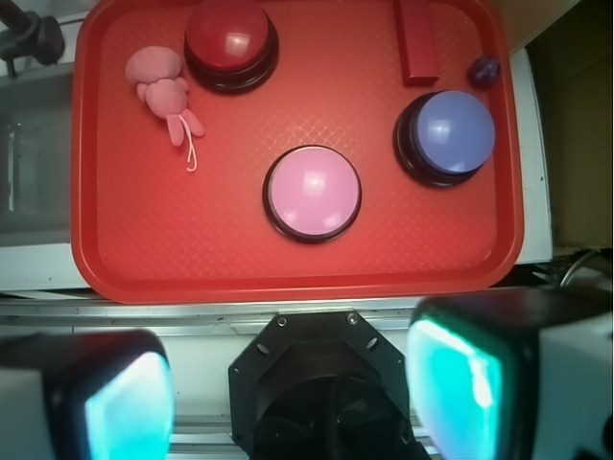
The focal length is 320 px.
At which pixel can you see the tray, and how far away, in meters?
(125, 269), 0.281 meters

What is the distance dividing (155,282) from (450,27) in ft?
1.217

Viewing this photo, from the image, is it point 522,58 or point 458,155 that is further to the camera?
point 522,58

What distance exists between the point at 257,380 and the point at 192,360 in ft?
0.223

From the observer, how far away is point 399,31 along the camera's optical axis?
0.284 m

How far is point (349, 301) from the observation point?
0.271 m

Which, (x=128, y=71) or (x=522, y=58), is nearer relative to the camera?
(x=128, y=71)

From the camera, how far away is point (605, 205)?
0.809ft

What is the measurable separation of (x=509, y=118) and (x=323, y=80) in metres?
0.173

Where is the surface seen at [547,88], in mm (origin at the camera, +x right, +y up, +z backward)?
(259, 148, -293)

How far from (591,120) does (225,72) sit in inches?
12.91

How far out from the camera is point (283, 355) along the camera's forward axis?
0.252 meters

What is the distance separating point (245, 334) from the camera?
278 mm

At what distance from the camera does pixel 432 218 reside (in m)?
0.286

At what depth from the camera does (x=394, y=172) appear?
0.285 meters

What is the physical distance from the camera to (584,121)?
10.29 inches

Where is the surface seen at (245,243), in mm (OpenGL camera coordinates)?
(-42, -8, -284)
